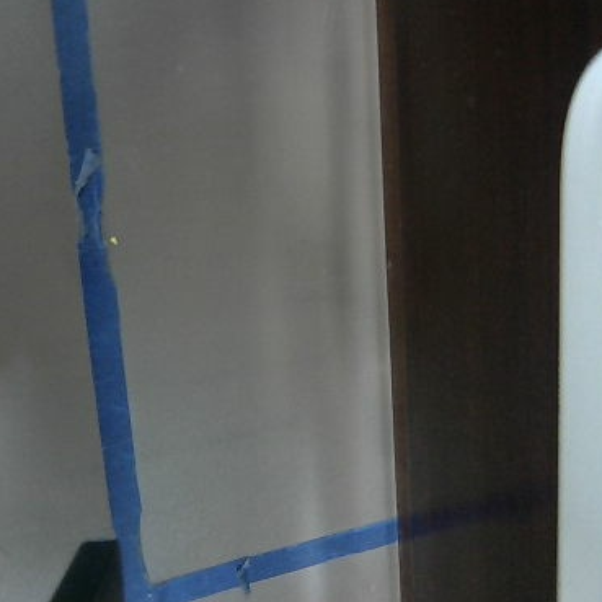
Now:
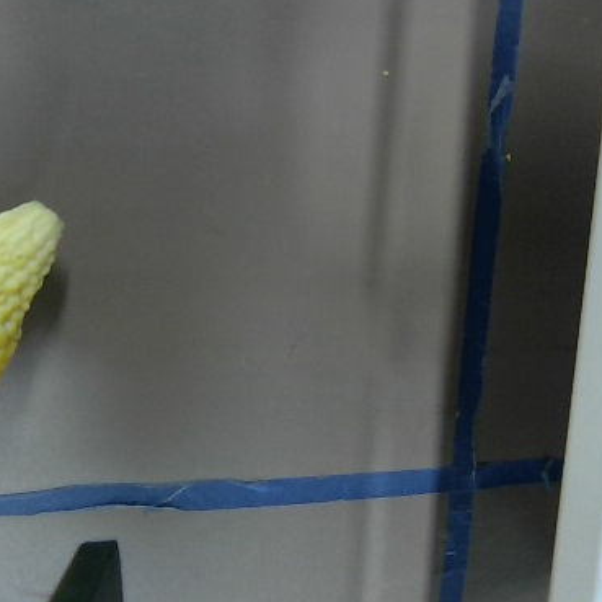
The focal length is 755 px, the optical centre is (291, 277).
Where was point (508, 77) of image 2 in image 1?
[91, 150]
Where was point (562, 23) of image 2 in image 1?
[148, 76]
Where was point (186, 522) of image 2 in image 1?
out of view
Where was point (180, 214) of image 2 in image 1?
out of view
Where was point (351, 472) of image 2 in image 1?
out of view
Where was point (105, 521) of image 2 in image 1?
out of view
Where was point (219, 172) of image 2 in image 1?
out of view
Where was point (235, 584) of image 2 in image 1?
out of view
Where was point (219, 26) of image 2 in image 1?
out of view
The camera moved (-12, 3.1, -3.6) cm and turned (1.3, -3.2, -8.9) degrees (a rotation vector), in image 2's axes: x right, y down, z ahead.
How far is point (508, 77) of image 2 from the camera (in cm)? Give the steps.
Match in image 1: (91, 150)
Lens distortion: small
With the camera's turn undone = (91, 150) rotated by (-1.3, 3.2, 8.9) degrees = (156, 143)
Shift in x = 156 − 508 = -352 px
Pixels from centre = 156 − 291 = -135 px
Depth = (focal length × move right − pixels from centre × move ahead) / shift = (755 × (-12) − (-135) × (-3.6)) / (-352) = (-9060 − 486) / (-352) = -9546 / (-352) = 27.1 cm
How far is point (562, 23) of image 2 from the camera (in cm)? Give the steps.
Match in image 1: (148, 76)
Lens distortion: small
With the camera's turn undone = (148, 76) rotated by (-1.3, 3.2, 8.9) degrees = (223, 80)
Shift in x = 223 − 562 = -339 px
Pixels from centre = 223 − 291 = -68 px
Depth = (focal length × move right − pixels from centre × move ahead) / shift = (755 × (-12) − (-68) × (-3.6)) / (-339) = (-9060 − 244.8) / (-339) = -9304.8 / (-339) = 27.4 cm
